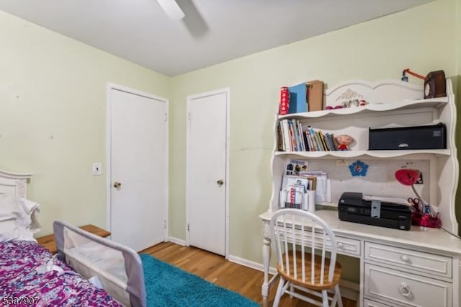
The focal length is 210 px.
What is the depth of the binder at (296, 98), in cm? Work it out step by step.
Opposite edges: (297, 84), (298, 113)
Physical span ≈ 27.0 cm
Span in pixels = √((298 - 297)² + (113 - 84)²) = 29 px
Distance = focal length · physical span / span in pixels = 210 · 27.0 / 29 = 195.5 cm
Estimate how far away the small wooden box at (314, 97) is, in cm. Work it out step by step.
Opposite edges: (315, 80), (316, 111)
Physical span ≈ 28.1 cm
Span in pixels = √((316 - 315)² + (111 - 80)²) = 31 px
Distance = focal length · physical span / span in pixels = 210 · 28.1 / 31 = 190.4 cm
